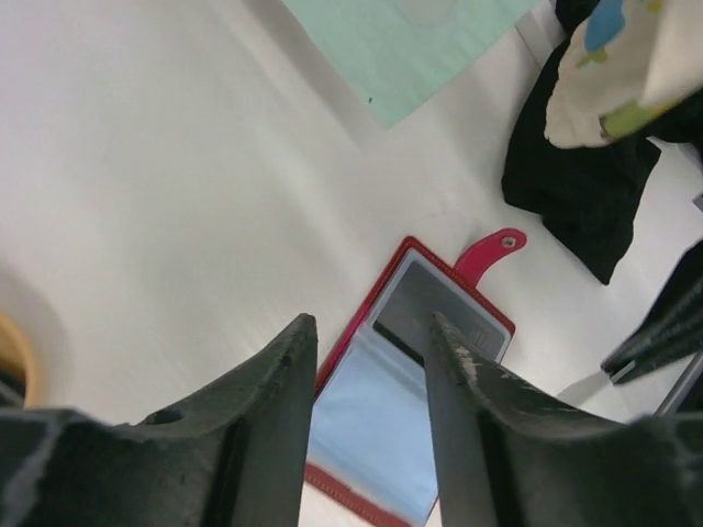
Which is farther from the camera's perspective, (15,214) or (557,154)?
(557,154)

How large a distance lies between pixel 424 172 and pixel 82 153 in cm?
20.5

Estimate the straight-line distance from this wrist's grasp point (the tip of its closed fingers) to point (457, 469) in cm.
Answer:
6.5

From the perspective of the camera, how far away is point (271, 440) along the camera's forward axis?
0.273 ft

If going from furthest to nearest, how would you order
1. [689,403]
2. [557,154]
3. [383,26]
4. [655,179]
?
[655,179]
[689,403]
[557,154]
[383,26]

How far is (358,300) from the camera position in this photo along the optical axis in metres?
0.290

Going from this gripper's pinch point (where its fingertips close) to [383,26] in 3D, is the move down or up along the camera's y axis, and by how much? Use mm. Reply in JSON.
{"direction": "up", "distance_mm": 121}

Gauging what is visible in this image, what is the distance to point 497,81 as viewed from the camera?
37.8cm

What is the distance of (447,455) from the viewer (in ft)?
0.332

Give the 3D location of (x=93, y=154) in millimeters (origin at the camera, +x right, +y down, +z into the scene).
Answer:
(-131, -56, 247)

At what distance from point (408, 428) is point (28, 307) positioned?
20.4cm

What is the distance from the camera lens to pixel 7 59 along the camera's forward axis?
9.46 inches

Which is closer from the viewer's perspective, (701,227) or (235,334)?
(235,334)

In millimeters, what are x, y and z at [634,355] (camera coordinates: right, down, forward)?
(124, 40, 200)

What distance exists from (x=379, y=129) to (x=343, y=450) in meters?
0.205

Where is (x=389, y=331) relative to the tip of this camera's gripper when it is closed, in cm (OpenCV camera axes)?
(1.7, 2.1, 13.5)

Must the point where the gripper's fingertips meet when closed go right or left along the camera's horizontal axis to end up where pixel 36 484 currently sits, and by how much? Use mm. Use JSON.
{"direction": "left", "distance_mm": 27}

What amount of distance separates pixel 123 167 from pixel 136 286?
2.47 inches

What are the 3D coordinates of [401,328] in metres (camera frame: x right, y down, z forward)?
(0.031, 0.040, 0.287)

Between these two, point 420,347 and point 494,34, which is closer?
point 494,34

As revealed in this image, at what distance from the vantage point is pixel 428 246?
318mm

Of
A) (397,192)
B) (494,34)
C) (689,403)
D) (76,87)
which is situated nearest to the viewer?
(494,34)

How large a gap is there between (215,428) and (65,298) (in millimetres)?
201

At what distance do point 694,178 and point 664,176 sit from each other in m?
0.055

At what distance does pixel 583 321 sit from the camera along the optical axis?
0.362 metres

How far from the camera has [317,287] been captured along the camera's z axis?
281 millimetres

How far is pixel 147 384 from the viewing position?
0.772ft
